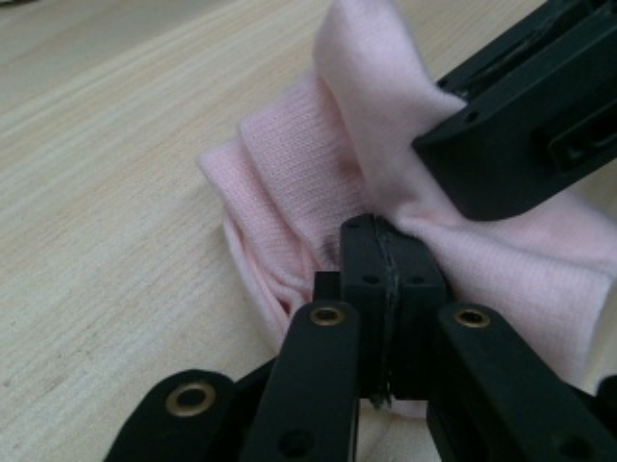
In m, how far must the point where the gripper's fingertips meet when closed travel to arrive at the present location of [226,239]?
0.044

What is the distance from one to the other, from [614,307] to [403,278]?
0.093 metres

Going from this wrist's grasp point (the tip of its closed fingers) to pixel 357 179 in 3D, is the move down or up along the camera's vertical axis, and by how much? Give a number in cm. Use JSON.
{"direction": "up", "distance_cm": 1.9}

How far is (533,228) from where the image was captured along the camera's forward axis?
0.082 meters

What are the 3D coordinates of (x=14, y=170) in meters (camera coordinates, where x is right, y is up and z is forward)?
(-0.088, 0.018, 0.132)

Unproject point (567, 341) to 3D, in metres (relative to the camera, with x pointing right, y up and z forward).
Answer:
(0.043, -0.018, 0.066)

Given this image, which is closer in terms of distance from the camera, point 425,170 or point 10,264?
point 425,170

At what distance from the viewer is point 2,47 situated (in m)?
0.157

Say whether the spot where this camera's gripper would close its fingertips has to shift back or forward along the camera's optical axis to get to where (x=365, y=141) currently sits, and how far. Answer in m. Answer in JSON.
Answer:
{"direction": "back", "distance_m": 0.028}

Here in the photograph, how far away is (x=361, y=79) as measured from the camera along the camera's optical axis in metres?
0.077

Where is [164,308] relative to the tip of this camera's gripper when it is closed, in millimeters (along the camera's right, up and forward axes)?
(-56, -13, 1)

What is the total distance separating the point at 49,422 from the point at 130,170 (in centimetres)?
7.2

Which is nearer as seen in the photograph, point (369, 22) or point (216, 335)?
point (369, 22)

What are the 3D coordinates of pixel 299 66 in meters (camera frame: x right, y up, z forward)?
(-0.003, 0.064, 0.163)

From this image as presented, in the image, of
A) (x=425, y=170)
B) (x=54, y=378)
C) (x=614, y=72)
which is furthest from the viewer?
(x=54, y=378)

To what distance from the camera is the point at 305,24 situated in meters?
0.176

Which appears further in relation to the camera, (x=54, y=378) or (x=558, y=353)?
(x=54, y=378)

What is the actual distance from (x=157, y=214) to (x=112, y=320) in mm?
33

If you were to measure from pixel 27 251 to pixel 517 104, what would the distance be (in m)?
0.126

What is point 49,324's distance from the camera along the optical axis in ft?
0.362

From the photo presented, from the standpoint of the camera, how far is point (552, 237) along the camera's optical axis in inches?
3.19

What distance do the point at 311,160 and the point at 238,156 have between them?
0.073ft

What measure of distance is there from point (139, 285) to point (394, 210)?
73 millimetres

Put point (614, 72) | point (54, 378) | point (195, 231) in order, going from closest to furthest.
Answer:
point (614, 72), point (54, 378), point (195, 231)

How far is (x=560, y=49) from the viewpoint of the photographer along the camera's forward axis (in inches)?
2.59

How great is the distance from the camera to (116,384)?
10.4 centimetres

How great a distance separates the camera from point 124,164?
0.444ft
